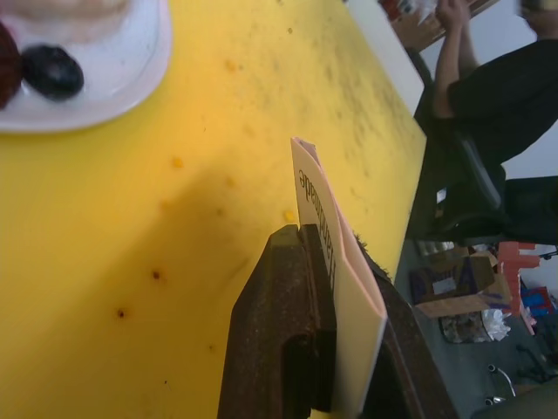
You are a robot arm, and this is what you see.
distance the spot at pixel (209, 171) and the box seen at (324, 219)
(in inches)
around 2.6 inches
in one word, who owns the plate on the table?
unknown
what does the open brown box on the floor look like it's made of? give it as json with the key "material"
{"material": "cardboard"}
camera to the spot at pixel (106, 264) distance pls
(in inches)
around 3.6 inches
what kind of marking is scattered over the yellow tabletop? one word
spots
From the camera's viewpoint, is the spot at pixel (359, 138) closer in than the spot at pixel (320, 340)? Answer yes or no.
no
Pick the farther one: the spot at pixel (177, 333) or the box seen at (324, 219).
the spot at pixel (177, 333)
